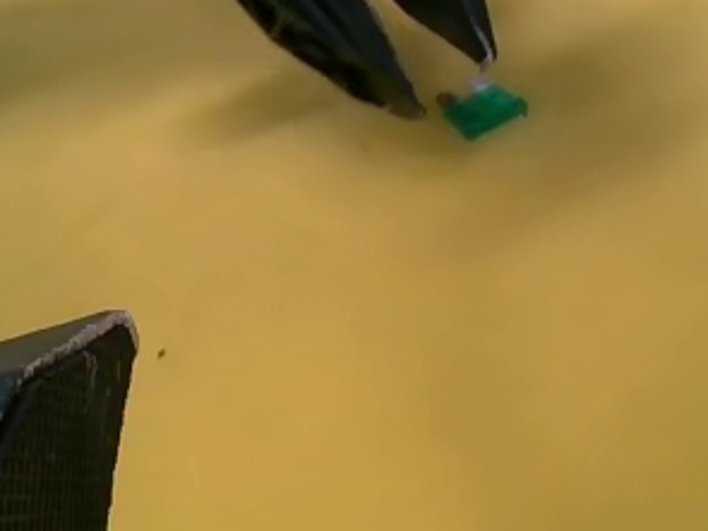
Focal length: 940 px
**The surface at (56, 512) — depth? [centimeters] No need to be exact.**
The surface at (56, 512) sits about 8 cm away.

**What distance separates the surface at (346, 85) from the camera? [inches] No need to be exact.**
That's 10 in.

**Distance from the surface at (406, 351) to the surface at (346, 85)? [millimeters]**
They're about 75 mm apart.

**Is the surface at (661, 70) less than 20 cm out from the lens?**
nope

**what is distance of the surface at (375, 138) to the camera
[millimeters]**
It's about 248 mm away.

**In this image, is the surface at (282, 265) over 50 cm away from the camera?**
nope

